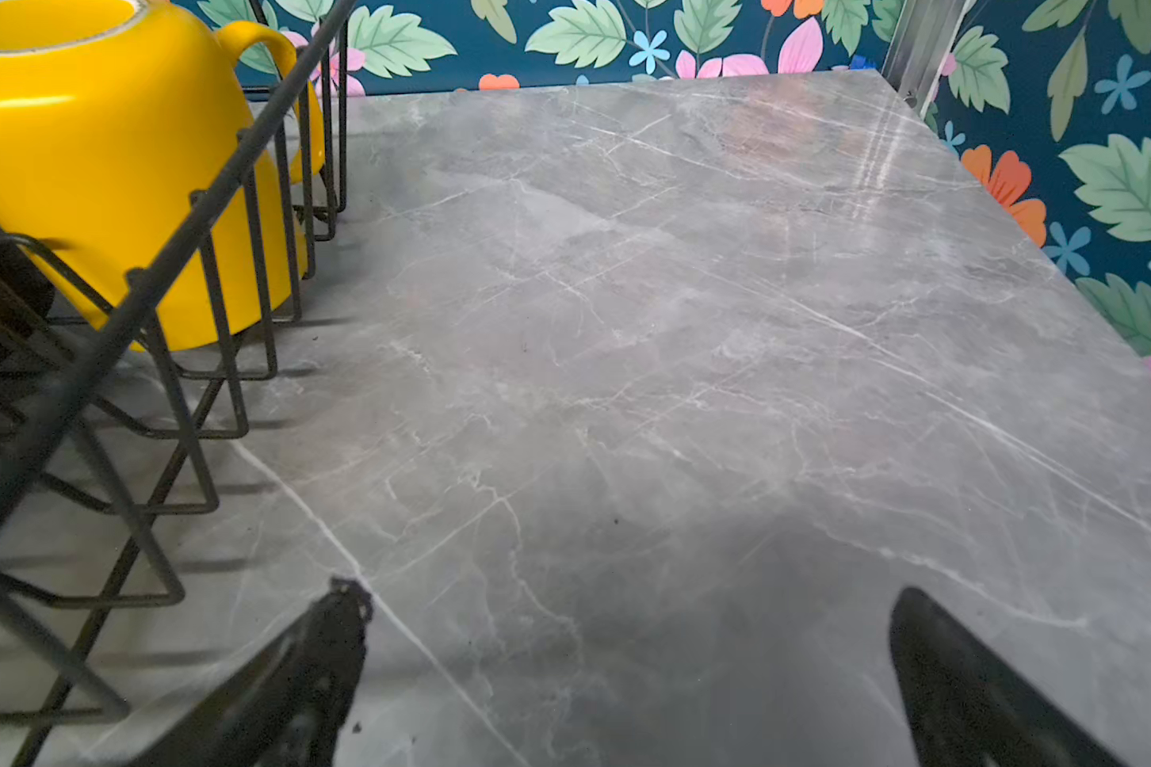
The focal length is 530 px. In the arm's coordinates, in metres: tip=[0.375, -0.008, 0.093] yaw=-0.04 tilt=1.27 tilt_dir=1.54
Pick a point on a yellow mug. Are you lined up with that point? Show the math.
Yellow mug: pixel (87, 131)
Going straight down, the gripper lands at: (620, 718)
Gap right in the picture ≈ -0.146 m
Gap up in the picture ≈ 0.108 m
Picture right, in the arm's axes = (cos(yaw), sin(yaw)) = (cos(-0.04), sin(-0.04)) = (0.999, -0.040)
Picture up, in the arm's axes = (-sin(yaw), cos(yaw)) = (0.040, 0.999)
Move = gap right × picture right + gap up × picture up = -0.146 × (0.999, -0.040) + 0.108 × (0.040, 0.999) = (-0.142, 0.114) m
Target = tip + move = (0.375, -0.008) + (-0.142, 0.114) = (0.233, 0.106) m
Length of the move = √((-0.142)² + 0.114²) = 0.182 m
Lined up (within 0.02 m)? 0.182 ≥ 0.02, so no
